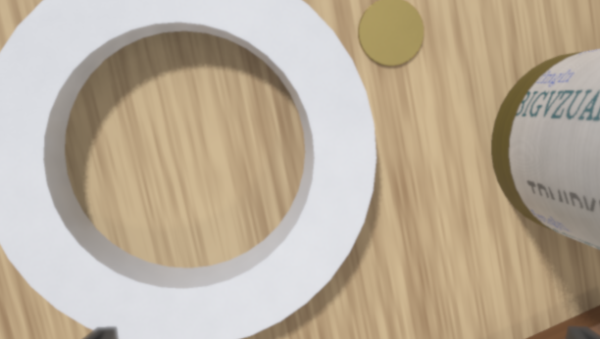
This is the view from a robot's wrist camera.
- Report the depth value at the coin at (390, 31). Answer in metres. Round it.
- 0.21 metres
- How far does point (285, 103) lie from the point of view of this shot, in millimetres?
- 214 millimetres
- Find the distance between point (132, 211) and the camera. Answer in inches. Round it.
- 8 inches
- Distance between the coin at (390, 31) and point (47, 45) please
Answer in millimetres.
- 103 millimetres
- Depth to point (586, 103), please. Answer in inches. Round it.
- 7 inches
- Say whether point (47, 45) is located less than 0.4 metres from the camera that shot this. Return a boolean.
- True
